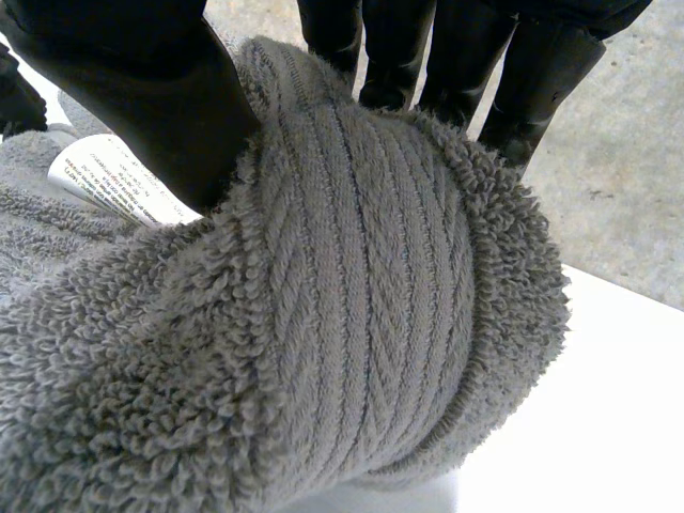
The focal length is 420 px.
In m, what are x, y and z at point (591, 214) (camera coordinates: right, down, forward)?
(0.351, -0.054, 0.579)

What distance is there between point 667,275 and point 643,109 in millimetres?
222

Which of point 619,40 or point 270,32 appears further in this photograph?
point 270,32

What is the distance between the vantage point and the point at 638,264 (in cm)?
57.2

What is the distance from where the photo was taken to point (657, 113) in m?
0.52

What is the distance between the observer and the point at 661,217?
1.797ft

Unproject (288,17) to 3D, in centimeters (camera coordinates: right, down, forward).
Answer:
(-8.2, -38.4, 68.3)

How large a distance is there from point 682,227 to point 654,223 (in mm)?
30

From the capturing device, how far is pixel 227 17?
0.73m

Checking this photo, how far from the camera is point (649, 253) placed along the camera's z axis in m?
0.56

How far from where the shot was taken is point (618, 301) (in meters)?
0.53

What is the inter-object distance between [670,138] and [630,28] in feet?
0.47

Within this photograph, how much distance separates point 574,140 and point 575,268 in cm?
18.1

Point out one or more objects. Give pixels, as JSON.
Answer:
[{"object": "label", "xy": [112, 176]}]

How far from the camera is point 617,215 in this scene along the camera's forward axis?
0.57 meters

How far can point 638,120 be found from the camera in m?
0.53
